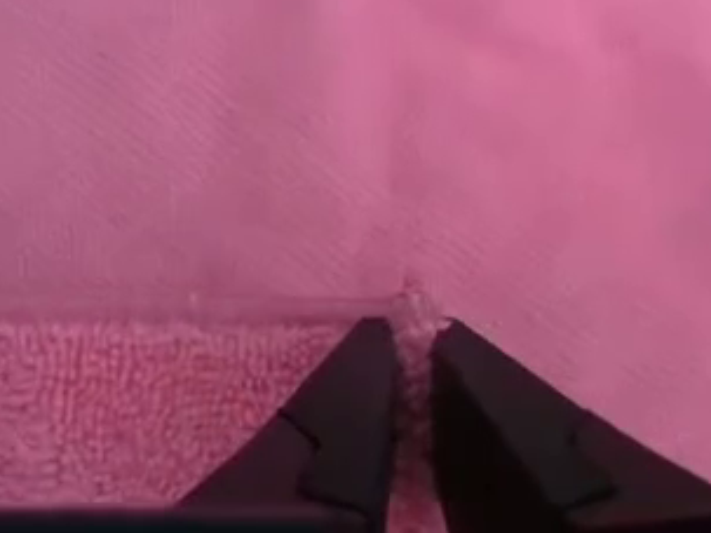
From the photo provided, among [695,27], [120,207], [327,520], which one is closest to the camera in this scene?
[327,520]

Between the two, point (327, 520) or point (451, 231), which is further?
point (451, 231)

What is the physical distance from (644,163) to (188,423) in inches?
3.80

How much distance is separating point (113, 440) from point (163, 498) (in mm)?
12

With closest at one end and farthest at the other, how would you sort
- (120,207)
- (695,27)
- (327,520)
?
(327,520), (120,207), (695,27)

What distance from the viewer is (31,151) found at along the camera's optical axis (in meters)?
0.128

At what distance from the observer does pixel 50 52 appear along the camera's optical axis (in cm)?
13.0

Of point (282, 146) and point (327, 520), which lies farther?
point (282, 146)

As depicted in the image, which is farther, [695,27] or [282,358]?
[695,27]

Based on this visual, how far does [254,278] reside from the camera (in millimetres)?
132

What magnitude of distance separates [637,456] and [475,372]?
0.023m

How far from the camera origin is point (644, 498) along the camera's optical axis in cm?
6.1

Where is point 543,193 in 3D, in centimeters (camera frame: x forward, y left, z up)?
(14.2, -3.5, 1.4)

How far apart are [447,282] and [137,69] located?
0.067 meters

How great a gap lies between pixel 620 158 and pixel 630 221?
0.040ft

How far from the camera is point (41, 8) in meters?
0.130

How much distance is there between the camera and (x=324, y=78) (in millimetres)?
136

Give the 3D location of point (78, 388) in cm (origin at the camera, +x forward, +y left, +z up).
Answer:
(12.4, 4.5, -2.0)

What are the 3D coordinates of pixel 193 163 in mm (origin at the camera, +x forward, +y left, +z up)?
(132, 28, 18)

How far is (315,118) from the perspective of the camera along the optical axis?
5.34 inches

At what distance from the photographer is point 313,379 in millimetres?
85

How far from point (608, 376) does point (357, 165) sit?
0.197ft

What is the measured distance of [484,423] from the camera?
0.262 ft
